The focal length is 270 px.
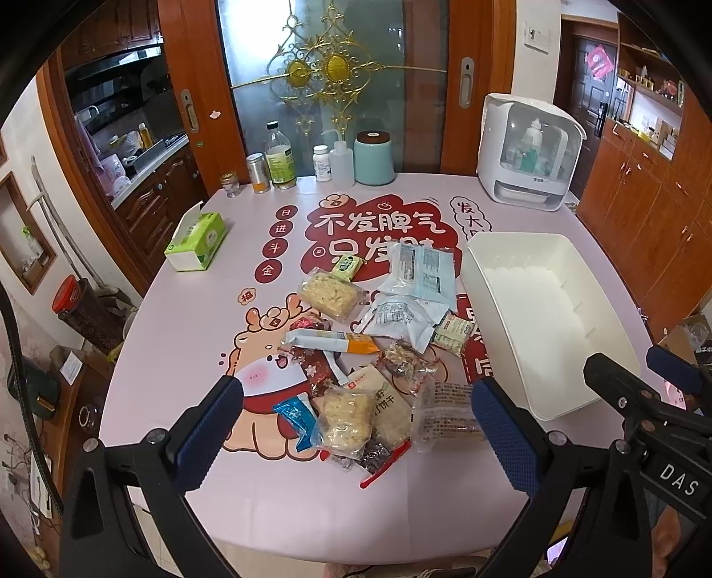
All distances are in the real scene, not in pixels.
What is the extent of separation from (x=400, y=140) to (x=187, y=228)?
2.070ft

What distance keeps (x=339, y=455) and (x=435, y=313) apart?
0.235m

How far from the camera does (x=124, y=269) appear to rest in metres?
1.005

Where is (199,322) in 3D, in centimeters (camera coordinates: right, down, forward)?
(-27.9, 3.7, 43.8)

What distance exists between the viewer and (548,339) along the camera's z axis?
374 millimetres

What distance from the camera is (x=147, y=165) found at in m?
1.127

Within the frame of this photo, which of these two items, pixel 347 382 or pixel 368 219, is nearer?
pixel 347 382

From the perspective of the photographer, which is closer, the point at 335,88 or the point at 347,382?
the point at 347,382

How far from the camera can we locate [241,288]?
0.482 metres

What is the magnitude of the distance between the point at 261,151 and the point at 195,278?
0.454 metres

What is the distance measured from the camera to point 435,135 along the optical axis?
2.216 feet

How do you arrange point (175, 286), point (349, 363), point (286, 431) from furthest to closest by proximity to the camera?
point (175, 286) > point (349, 363) > point (286, 431)

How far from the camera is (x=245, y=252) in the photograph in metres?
0.548

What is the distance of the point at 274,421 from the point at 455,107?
2.761 feet

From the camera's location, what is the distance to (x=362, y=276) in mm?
483

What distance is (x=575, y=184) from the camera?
2.004m

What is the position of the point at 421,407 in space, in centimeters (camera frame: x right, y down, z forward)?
(8.1, 12.6, 30.3)

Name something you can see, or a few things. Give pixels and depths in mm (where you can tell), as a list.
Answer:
- green tissue box (196, 240): 486 mm
- empty white bin (548, 311): 405 mm
- orange-tipped stick pack (332, 343): 346 mm
- teal canister (374, 158): 623 mm
- clear cracker pack (447, 416)
- pale blue packet (421, 271): 438 mm
